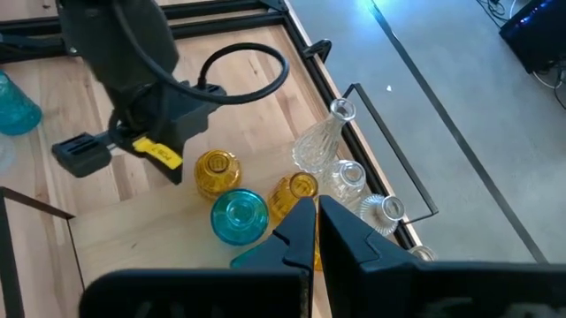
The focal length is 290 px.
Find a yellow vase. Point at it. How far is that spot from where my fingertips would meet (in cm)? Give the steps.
Where the fingertips would meet: pixel (317, 208), depth ~ 10.9 cm
Yellow vase: pixel (217, 167), depth ~ 35.4 cm
Forward = object depth - fingertip depth = 35.4 - 10.9 = 24.5 cm
Right of the fingertips ~ -10.0 cm
Down from the fingertips ~ -0.8 cm
Distance = sqrt(forward**2 + right**2 + down**2) = sqrt(24.5**2 + (-10.0)**2 + (-0.8)**2) = 26.5 cm
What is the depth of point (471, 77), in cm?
205.8
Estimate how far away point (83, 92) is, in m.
0.492
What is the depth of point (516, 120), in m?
1.986
